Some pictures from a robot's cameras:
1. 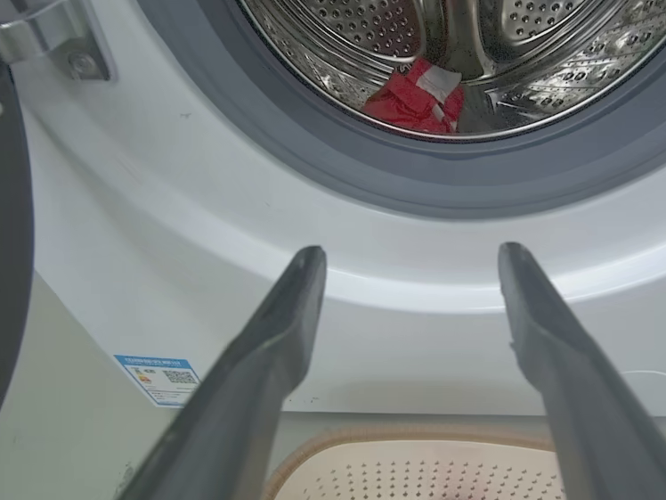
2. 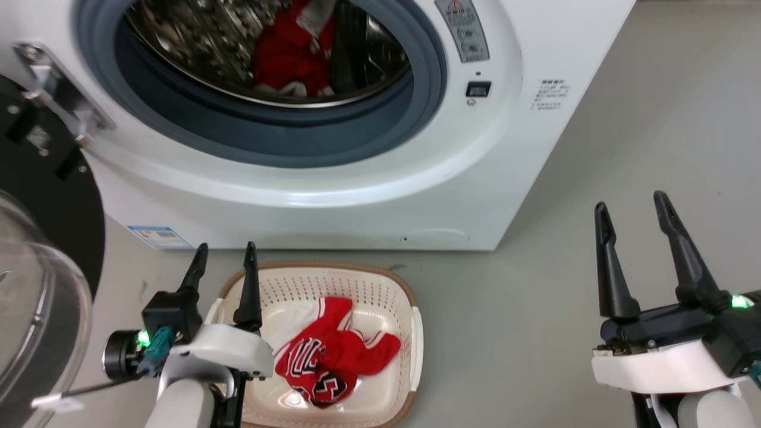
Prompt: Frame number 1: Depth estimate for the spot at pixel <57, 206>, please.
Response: Looking through the camera, the spot at pixel <57, 206> is about 0.310 m away.

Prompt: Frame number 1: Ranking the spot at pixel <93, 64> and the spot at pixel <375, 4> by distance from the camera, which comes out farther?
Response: Of the spot at pixel <93, 64> and the spot at pixel <375, 4>, the more remote from the camera is the spot at pixel <375, 4>.

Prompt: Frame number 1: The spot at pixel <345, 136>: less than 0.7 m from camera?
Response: Yes.

